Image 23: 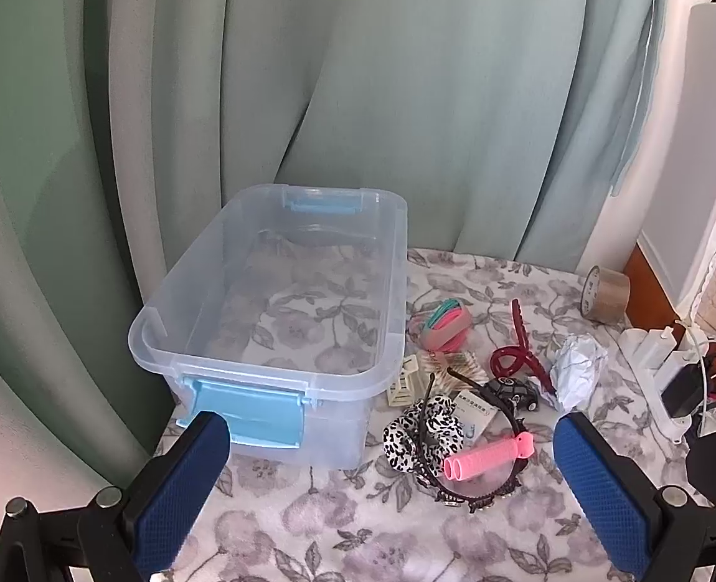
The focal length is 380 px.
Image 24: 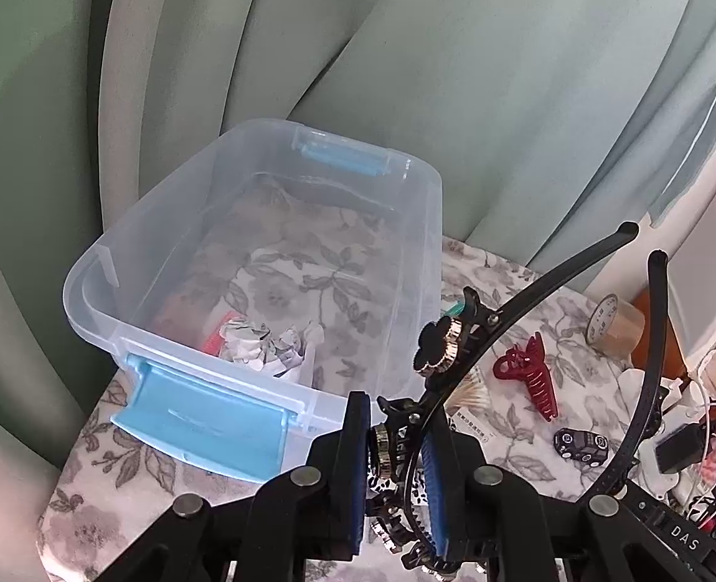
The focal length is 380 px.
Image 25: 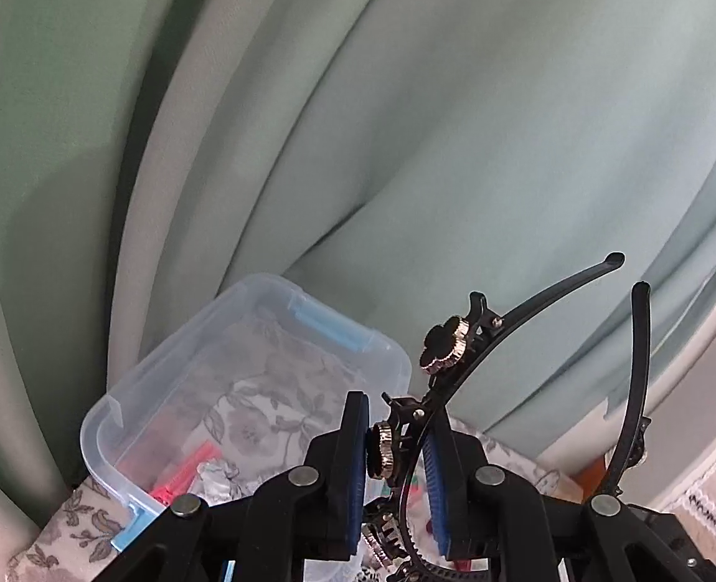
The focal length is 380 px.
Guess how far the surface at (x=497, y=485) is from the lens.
approx. 7.2 cm
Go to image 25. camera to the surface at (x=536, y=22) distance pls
approx. 29.4 cm
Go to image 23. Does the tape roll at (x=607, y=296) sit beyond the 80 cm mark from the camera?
no
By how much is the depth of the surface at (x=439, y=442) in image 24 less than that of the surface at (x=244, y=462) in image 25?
31.2 cm
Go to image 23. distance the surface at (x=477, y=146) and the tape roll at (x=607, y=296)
approx. 29.6 cm
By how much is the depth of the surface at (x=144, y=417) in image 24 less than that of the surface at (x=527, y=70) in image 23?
23.7 cm
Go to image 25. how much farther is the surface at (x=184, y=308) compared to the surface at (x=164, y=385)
approx. 13.9 cm
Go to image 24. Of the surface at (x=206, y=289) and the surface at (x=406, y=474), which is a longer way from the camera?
the surface at (x=206, y=289)
